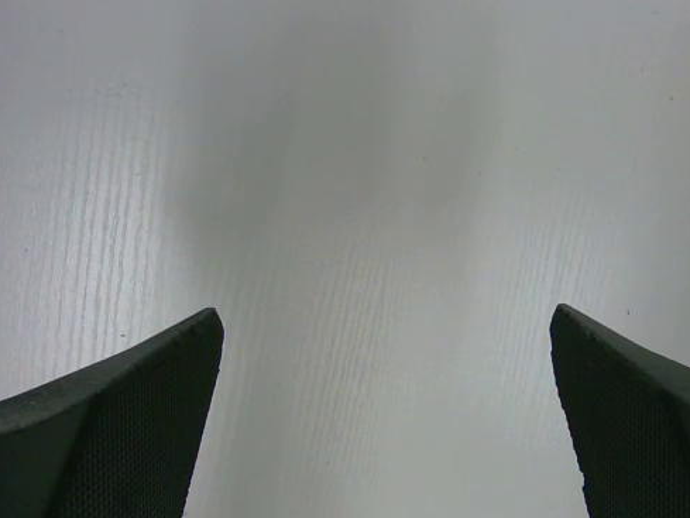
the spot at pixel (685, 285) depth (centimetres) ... 35.3
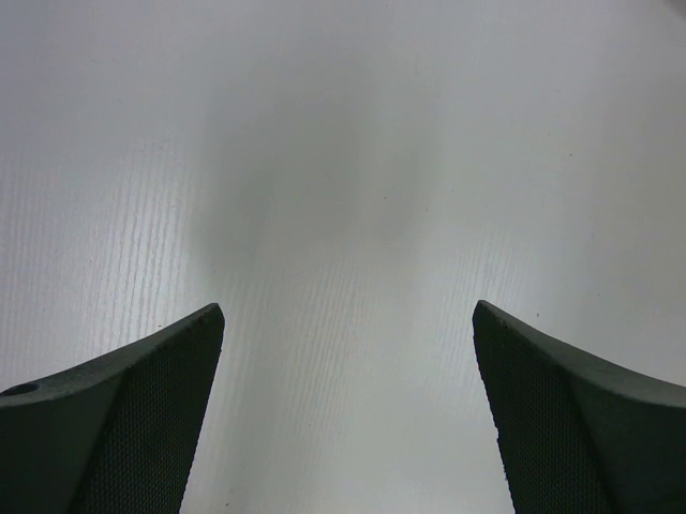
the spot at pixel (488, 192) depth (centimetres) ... 33.0
